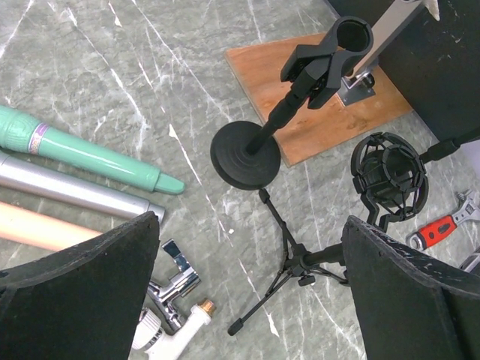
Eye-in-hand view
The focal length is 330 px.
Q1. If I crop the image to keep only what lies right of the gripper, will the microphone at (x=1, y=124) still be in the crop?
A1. no

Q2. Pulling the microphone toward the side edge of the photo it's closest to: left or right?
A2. left

